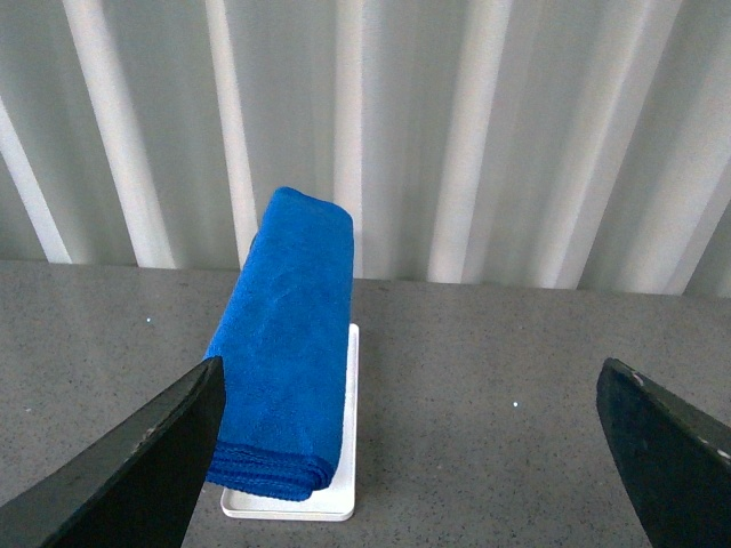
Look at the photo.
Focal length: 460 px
Where do I need to move, side to side and up and down, to be pointing at the white tray at column 334, row 502 (meters)? 0.034 m left and 0.276 m down.
remaining TCP advance to the white tray at column 334, row 502 (meters)? That'd be 0.154 m.
What distance separates the bright blue fluffy towel at column 280, row 339 from the camera (meters)? Roughly 0.327 m.
Relative to the gripper, how far over to the left or right is the bright blue fluffy towel at column 280, row 339 (meters)? Looks like 0.069 m left.
